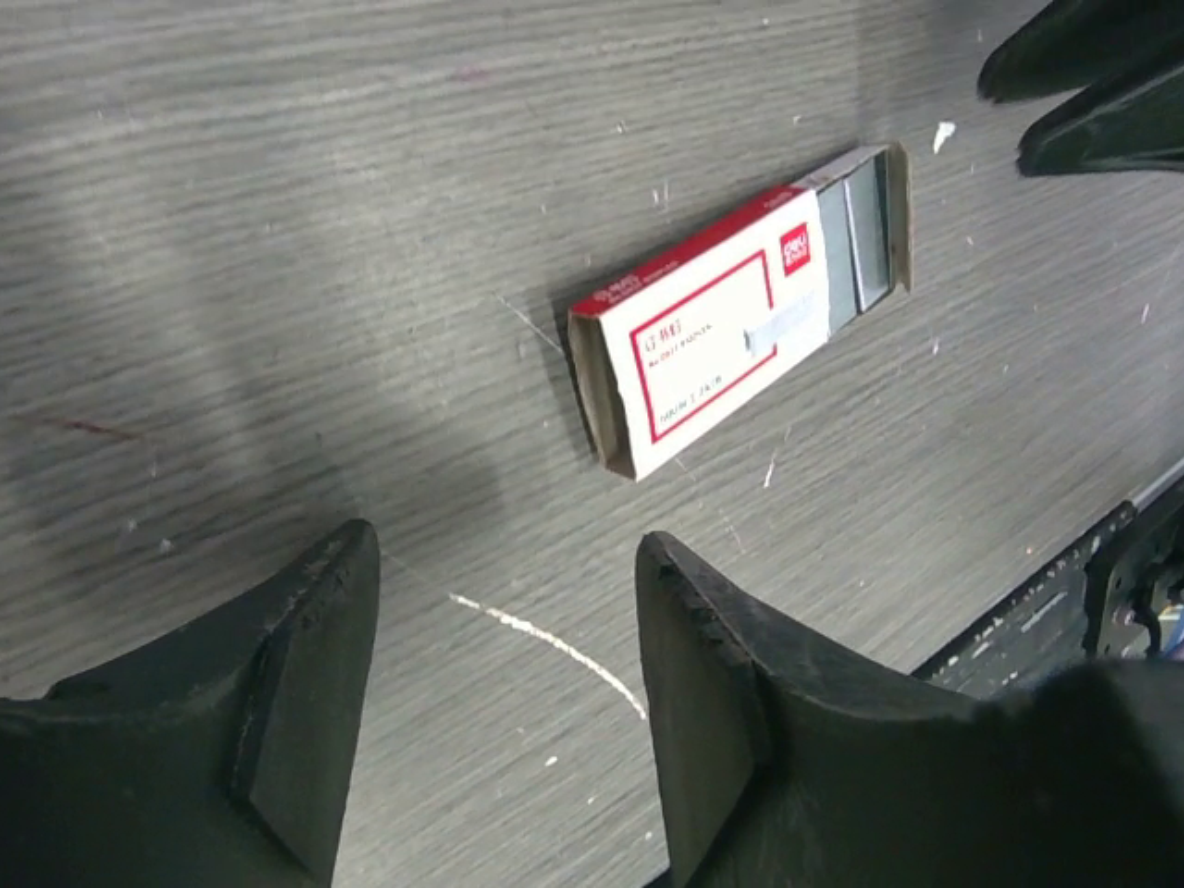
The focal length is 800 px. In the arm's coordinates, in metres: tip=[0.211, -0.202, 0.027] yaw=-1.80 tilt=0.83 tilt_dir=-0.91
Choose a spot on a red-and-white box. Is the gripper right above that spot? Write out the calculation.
Red-and-white box: pixel (690, 333)
Where the gripper would land: (457, 521)
Offset right in the picture ~ 0.047 m
Offset up in the picture ~ 0.036 m
Picture right, in the arm's axes = (cos(yaw), sin(yaw)) = (cos(-1.80), sin(-1.80)) = (-0.227, -0.974)
Picture up, in the arm's axes = (-sin(yaw), cos(yaw)) = (0.974, -0.227)
Move = offset right * picture right + offset up * picture up = 0.047 * (-0.227, -0.974) + 0.036 * (0.974, -0.227) = (0.024, -0.054) m
Goal = tip + move = (0.211, -0.202) + (0.024, -0.054) = (0.235, -0.256) m
Distance to move = sqrt(0.024**2 + (-0.054)**2) = 0.059 m
Lined up (within 0.02 m)? 0.059 >= 0.02, so no
